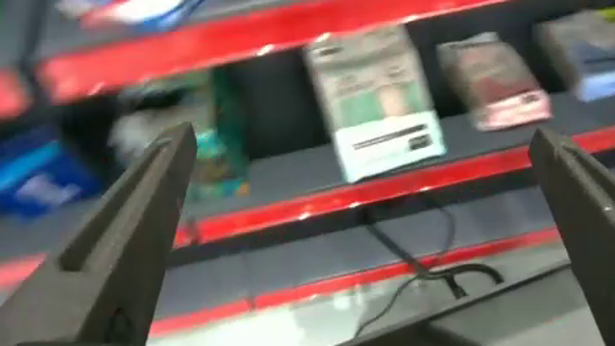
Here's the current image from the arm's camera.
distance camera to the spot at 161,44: 0.419 m.
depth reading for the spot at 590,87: 0.758 m.
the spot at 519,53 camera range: 0.866 m.
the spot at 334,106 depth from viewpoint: 0.728 m.
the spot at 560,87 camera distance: 0.814 m.
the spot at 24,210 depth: 0.802 m.
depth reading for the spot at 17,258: 0.790 m.
